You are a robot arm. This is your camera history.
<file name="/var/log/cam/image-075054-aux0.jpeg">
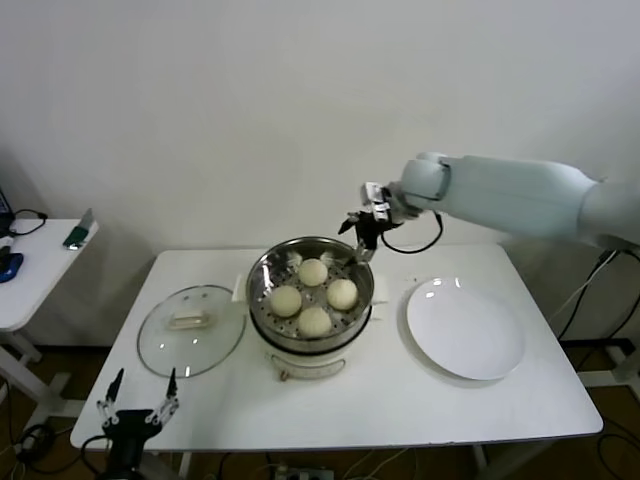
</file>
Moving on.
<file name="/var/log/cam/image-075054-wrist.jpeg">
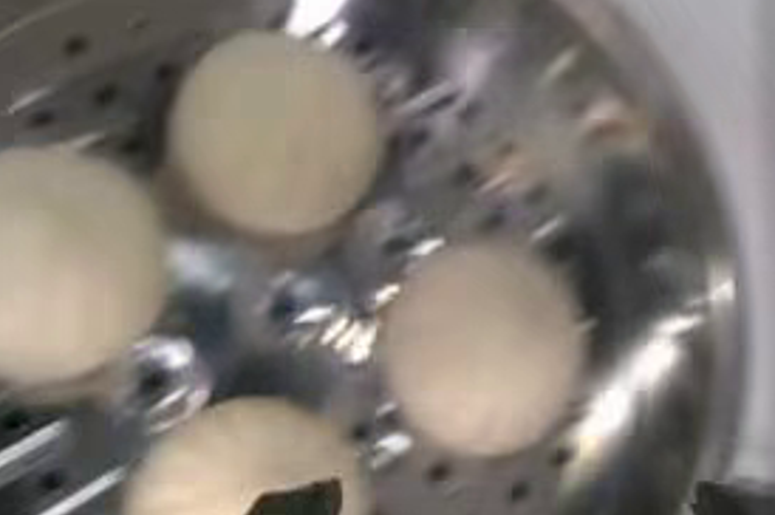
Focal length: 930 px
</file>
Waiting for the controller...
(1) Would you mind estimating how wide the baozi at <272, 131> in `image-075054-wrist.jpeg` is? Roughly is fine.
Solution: The baozi at <272, 131> in `image-075054-wrist.jpeg` measures 73 mm across.
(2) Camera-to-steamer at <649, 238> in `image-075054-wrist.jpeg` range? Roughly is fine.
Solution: From where the picture was taken, the steamer at <649, 238> in `image-075054-wrist.jpeg` is about 356 mm away.
